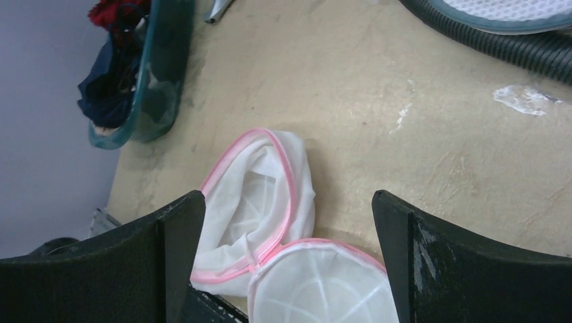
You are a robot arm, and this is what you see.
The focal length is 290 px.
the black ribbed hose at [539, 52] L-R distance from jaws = Right 6.0 inches.
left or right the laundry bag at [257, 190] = Left.
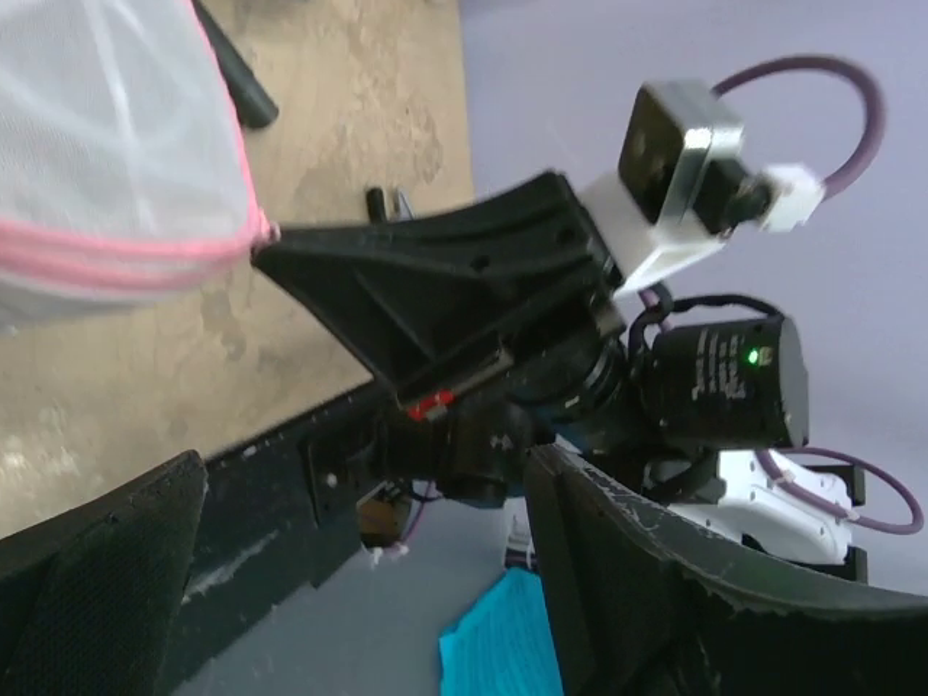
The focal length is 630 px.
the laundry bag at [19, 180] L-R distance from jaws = Left 3.1 inches.
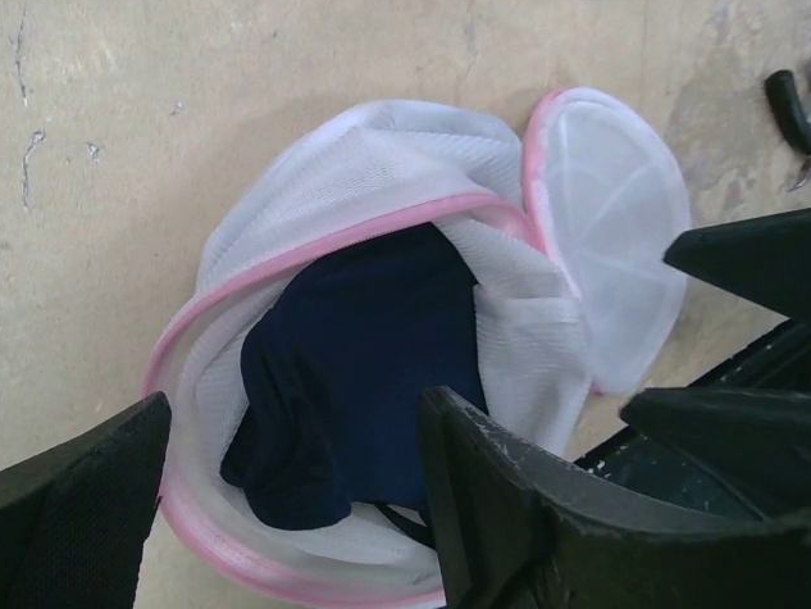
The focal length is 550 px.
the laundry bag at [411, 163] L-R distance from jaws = Right 1.3 inches.
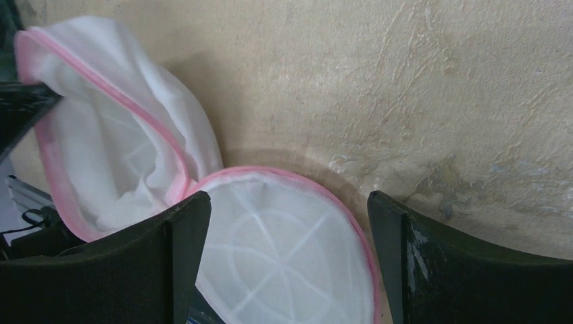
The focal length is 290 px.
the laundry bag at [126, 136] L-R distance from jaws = Left 5.2 inches.
